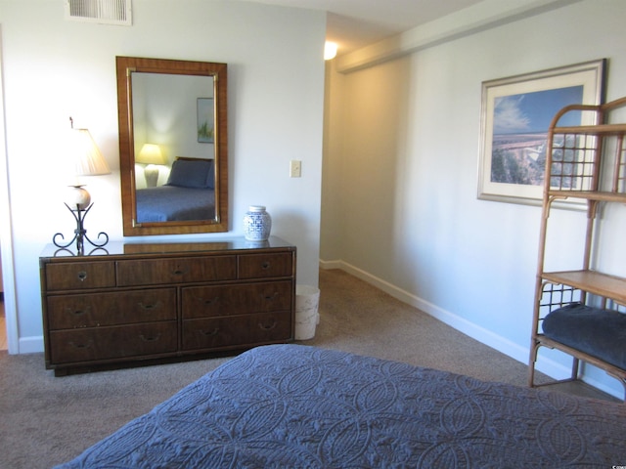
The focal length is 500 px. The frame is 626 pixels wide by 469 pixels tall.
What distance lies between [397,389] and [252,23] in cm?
284

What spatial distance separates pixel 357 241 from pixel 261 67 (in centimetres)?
244

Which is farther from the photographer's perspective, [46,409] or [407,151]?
[407,151]

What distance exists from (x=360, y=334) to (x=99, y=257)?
1.90 metres

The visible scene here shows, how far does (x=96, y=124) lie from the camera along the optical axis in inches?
125

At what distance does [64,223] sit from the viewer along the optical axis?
3.20 meters

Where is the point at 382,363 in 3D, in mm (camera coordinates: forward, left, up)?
(1579, -223, -413)

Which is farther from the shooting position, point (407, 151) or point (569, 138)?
point (407, 151)

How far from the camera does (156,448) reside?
43.5 inches

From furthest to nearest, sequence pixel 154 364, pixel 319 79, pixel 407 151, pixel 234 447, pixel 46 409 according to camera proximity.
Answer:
pixel 407 151, pixel 319 79, pixel 154 364, pixel 46 409, pixel 234 447

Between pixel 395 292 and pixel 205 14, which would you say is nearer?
pixel 205 14

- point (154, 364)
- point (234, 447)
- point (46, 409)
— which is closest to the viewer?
point (234, 447)

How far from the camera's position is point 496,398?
1.36m

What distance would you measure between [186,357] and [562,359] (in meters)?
2.33

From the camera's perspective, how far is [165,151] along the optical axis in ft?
10.8

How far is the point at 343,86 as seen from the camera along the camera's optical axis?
17.8 ft

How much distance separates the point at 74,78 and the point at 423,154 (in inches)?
106

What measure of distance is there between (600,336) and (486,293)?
4.21ft

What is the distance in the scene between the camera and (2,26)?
2.97 metres

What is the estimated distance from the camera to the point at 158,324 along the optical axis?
3016mm

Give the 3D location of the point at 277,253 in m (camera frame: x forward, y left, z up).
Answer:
(3.21, 0.23, -0.12)

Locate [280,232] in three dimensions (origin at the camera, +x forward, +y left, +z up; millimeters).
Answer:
(3709, 245, 18)

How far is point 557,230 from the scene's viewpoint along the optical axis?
9.91 ft
